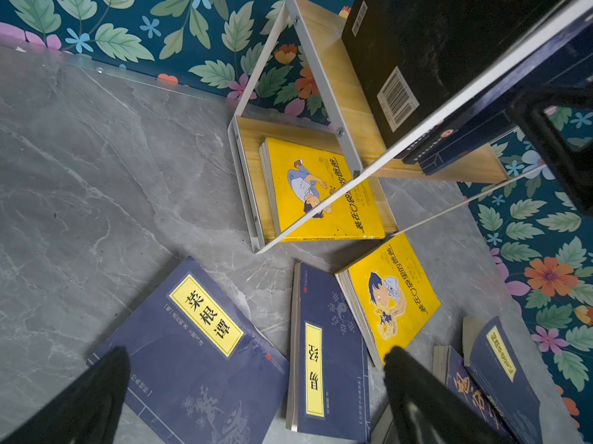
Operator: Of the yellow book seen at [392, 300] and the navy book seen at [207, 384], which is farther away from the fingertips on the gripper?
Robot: yellow book
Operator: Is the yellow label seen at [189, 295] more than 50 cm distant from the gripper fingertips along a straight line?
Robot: No
